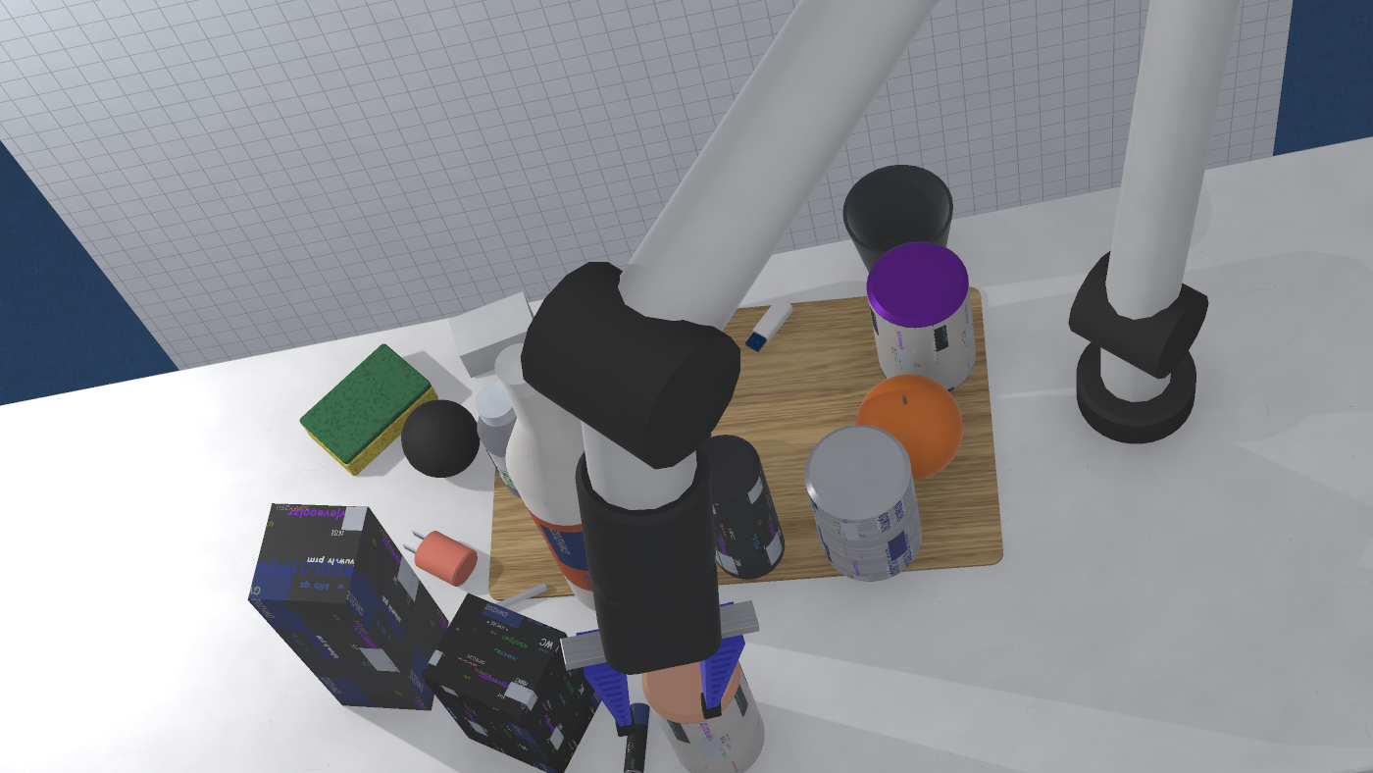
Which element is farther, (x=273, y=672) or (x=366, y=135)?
(x=366, y=135)

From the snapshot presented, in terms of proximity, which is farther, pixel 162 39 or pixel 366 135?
pixel 366 135

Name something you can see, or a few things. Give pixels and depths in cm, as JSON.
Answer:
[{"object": "box", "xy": [511, 685], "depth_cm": 131.7}, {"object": "ball", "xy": [440, 438], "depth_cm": 150.3}]

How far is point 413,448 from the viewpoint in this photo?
4.952 ft

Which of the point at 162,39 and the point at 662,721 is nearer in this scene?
the point at 662,721

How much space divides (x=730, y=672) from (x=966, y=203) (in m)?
1.189

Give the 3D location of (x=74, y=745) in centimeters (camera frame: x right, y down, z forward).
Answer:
(-46.2, 27.0, 149.0)

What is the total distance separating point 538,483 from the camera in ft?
4.258

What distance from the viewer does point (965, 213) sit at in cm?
215.2

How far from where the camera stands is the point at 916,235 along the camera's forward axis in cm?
157.8

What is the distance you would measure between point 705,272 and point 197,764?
79.5cm

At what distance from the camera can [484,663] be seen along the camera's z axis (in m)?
1.328

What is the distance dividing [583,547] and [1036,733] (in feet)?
1.109

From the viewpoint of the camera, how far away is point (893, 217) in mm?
1565

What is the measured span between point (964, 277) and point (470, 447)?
398 mm

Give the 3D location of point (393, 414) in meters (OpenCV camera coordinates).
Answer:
(-0.231, 0.022, 1.556)

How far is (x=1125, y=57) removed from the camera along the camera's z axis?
195.6cm

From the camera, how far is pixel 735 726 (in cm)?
131.8
